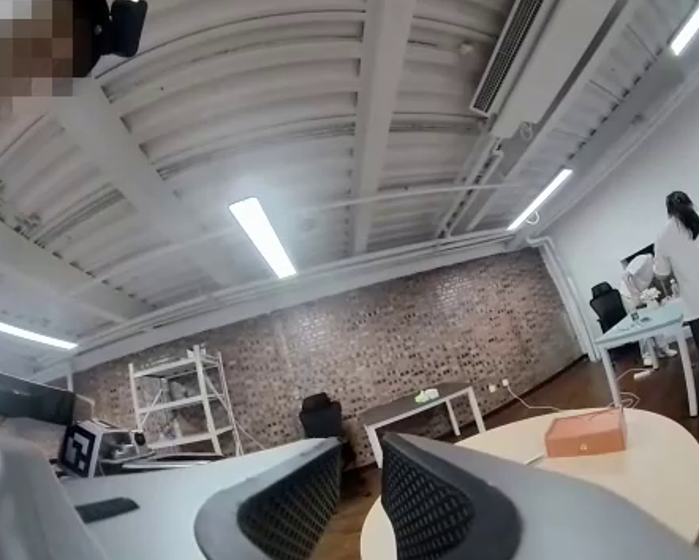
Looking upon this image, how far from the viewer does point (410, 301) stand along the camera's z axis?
316.0cm

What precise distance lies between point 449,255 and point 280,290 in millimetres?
2531

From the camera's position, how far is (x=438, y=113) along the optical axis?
1721 mm

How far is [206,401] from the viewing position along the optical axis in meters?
2.013

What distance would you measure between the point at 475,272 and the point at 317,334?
8.337 ft

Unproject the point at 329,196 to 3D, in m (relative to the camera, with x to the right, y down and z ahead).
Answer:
(-0.199, -0.827, 2.332)

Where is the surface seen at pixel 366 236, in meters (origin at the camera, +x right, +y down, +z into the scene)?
(0.185, -0.494, 2.683)

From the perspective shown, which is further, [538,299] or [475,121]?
[538,299]

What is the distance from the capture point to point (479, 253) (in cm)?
355.6

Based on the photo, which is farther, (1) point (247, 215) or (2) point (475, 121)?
(2) point (475, 121)

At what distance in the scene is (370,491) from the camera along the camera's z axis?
1833 millimetres

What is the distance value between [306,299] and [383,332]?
1099 millimetres

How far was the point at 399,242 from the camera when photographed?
11.779ft

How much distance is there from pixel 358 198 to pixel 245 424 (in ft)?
9.102

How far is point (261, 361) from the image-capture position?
2736 mm

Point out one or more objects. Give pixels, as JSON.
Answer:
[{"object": "box", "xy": [585, 435]}]

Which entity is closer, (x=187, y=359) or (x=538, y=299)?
(x=187, y=359)

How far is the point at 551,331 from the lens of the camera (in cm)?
308.7
